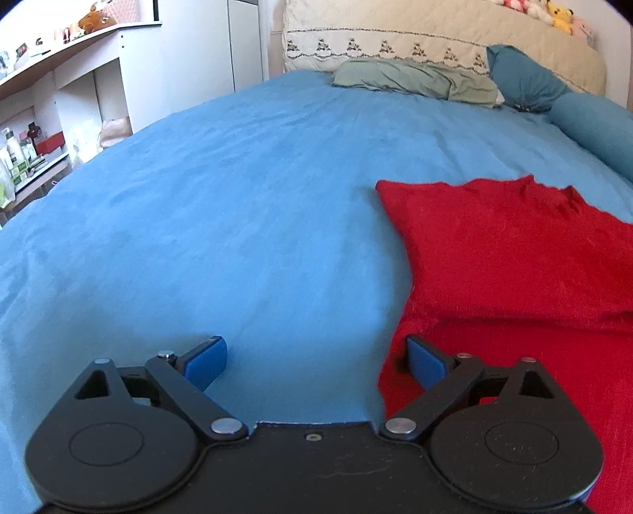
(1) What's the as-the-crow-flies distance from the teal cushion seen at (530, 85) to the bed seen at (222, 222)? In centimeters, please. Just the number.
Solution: 144.3
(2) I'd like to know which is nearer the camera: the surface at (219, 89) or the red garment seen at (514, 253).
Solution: red garment seen at (514, 253)
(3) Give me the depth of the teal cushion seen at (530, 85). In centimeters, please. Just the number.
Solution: 82.8
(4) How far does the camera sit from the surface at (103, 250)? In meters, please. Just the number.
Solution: 0.198
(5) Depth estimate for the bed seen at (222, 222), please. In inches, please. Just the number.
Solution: 8.8
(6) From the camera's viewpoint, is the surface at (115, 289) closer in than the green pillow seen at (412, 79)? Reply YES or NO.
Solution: YES.
